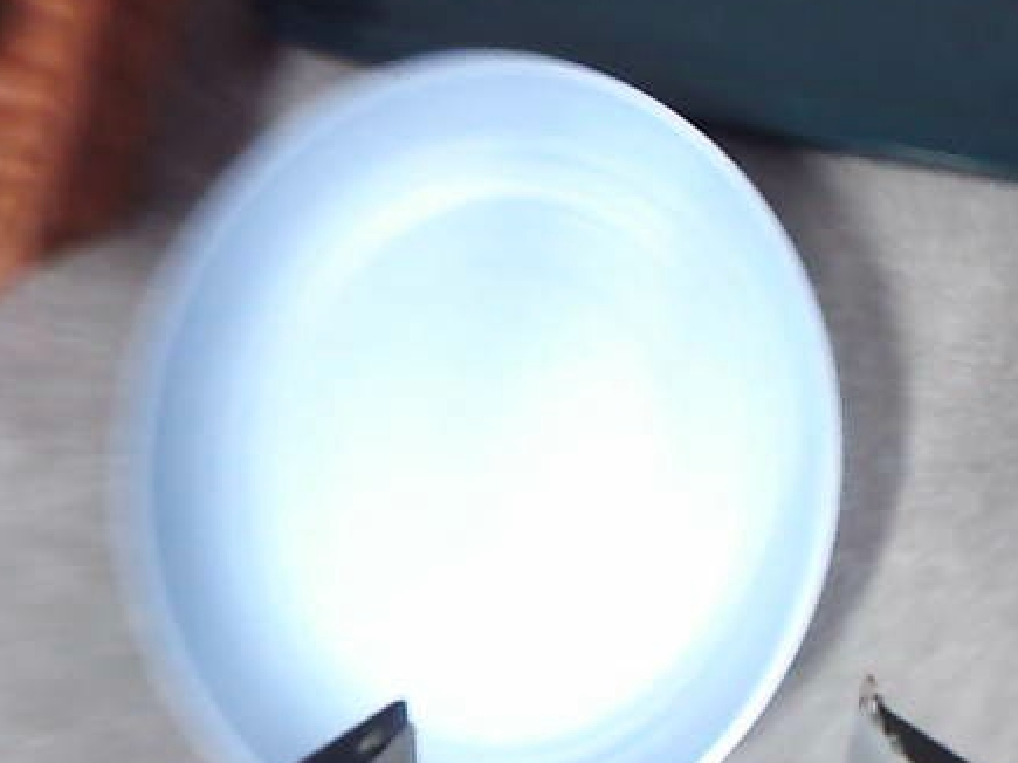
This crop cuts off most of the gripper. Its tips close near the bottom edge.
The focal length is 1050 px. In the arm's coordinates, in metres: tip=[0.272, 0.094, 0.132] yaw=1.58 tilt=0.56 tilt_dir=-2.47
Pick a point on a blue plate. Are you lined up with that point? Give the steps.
Blue plate: at (476, 436)
Going straight down, the gripper lands at: (821, 669)
Gap right in the picture ≈ -0.092 m
Gap up in the picture ≈ 0.059 m
Picture right, in the arm's axes = (cos(yaw), sin(yaw)) = (cos(1.58), sin(1.58)) = (-0.009, 1.000)
Picture up, in the arm's axes = (-sin(yaw), cos(yaw)) = (-1.000, -0.009)
Move = gap right · picture right + gap up · picture up = -0.092 · (-0.009, 1.000) + 0.059 · (-1.000, -0.009) = (-0.058, -0.093) m
New position = tip + move = (0.272, 0.094) + (-0.058, -0.093) = (0.214, 0.001) m
Length of the move = √((-0.058)² + (-0.093)²) = 0.110 m
Lined up (within 0.02 m)? 0.110 ≥ 0.02, so no
